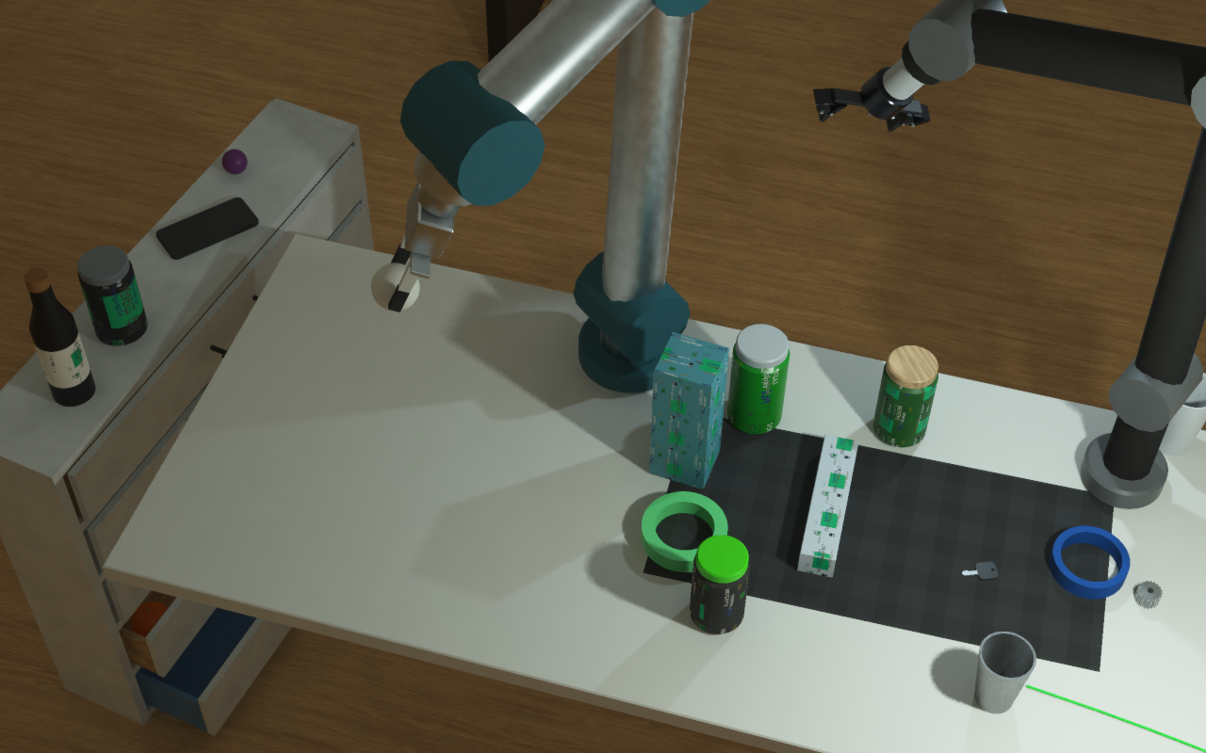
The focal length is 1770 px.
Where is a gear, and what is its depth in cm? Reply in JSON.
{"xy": [1148, 595], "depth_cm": 217.8}
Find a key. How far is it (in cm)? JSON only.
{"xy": [984, 571], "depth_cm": 221.9}
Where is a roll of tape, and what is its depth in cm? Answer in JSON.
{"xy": [1081, 584], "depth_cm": 218.3}
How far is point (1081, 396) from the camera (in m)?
3.363
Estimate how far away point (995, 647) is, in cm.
207.0
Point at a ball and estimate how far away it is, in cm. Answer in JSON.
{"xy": [389, 284], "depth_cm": 204.5}
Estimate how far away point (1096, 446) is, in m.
2.312
